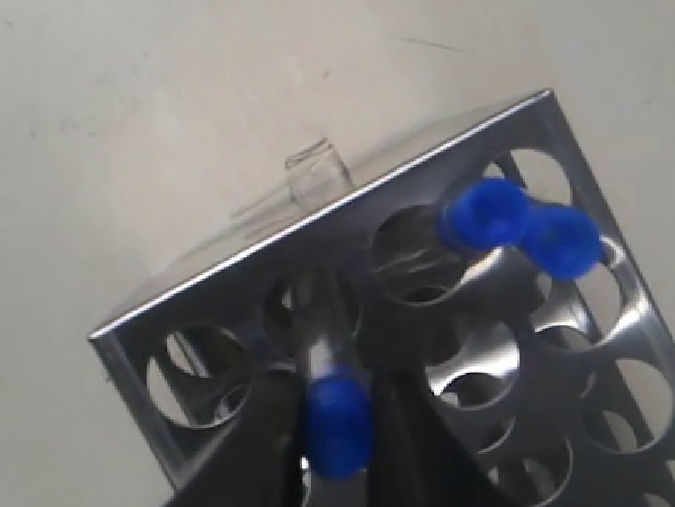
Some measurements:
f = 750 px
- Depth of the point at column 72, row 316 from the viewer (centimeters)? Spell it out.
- Twenty-three centimetres
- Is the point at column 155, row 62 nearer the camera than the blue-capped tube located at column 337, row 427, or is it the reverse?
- The blue-capped tube located at column 337, row 427
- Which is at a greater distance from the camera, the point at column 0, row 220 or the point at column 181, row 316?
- The point at column 0, row 220
